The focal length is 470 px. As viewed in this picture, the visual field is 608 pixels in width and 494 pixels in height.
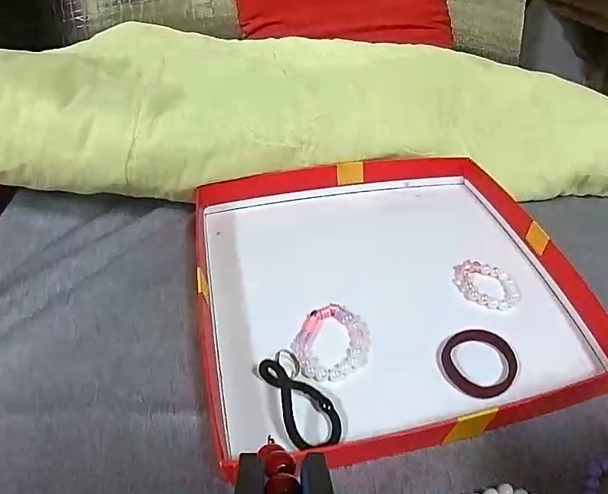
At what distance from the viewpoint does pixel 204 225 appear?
0.39m

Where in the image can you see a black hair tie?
(303, 407)

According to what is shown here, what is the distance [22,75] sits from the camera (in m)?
0.37

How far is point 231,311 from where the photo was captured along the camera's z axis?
0.32 metres

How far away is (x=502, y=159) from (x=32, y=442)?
0.48 m

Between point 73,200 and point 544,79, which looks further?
point 544,79

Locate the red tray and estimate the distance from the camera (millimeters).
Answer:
(567, 273), 316 millimeters

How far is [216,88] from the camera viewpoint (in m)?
0.43

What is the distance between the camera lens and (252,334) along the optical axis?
0.996 ft

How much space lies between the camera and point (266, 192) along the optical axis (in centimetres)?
42.1

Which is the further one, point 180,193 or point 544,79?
point 544,79

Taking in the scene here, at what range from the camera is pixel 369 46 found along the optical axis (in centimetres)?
65.5

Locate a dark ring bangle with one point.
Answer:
(479,362)

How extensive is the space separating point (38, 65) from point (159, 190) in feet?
0.66

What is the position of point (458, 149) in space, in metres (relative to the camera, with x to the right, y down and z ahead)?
(0.156, -0.104, 0.455)

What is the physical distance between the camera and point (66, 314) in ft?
1.04

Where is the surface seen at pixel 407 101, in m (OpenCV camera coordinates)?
(0.104, -0.150, 0.453)

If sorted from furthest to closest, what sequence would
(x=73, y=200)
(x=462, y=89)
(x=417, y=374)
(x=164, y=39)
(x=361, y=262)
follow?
(x=164, y=39) → (x=462, y=89) → (x=73, y=200) → (x=361, y=262) → (x=417, y=374)

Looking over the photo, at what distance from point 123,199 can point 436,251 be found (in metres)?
0.29

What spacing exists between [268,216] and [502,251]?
0.20 meters

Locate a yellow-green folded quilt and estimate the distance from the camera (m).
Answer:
(261, 120), 0.401 m
